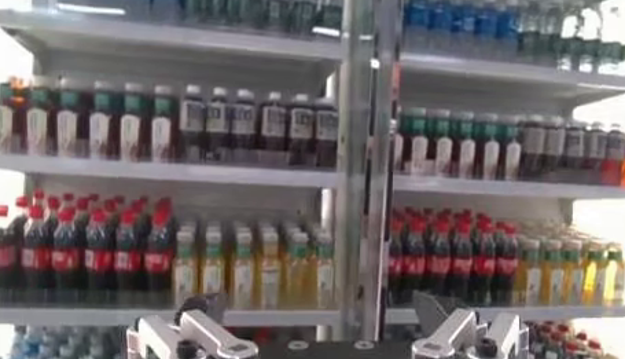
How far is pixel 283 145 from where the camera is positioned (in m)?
1.202

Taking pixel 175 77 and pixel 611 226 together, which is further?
pixel 611 226

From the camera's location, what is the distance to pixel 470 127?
51.35 inches

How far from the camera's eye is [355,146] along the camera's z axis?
3.816 feet

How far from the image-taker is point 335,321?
3.797ft

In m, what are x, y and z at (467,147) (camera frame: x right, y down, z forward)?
(0.435, -0.088, 1.295)

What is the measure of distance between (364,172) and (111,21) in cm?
70.7

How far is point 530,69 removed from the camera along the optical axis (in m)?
1.332

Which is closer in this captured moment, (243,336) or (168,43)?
(168,43)

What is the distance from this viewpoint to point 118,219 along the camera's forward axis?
3.674ft

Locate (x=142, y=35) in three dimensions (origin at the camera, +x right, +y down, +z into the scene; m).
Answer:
(-0.413, -0.349, 1.086)

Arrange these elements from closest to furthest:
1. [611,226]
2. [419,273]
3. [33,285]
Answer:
[33,285] < [419,273] < [611,226]

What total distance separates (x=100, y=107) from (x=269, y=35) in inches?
18.44

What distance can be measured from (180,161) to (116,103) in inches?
8.22

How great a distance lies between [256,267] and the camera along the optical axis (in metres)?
1.158

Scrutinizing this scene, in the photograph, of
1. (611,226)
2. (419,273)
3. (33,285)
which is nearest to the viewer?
(33,285)

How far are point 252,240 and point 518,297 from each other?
0.786 meters

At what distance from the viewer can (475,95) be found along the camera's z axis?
1.603m

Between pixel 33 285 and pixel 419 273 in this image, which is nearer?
pixel 33 285

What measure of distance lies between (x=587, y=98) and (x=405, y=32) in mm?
767

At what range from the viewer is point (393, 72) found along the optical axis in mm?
1103

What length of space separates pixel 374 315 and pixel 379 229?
0.209 meters

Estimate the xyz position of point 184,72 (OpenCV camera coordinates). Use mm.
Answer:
(-390, -325, 1371)
